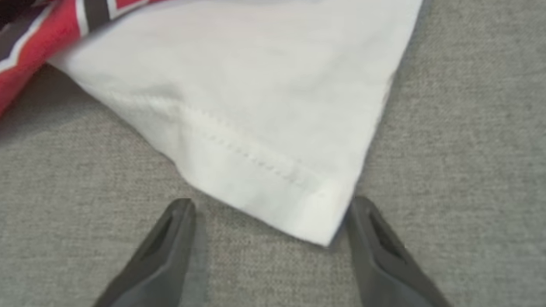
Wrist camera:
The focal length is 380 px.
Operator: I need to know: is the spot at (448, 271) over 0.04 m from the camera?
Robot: Yes
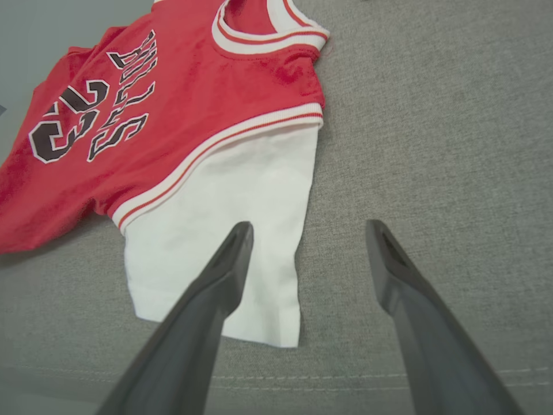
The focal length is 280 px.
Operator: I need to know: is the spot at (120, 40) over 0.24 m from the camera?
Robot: Yes
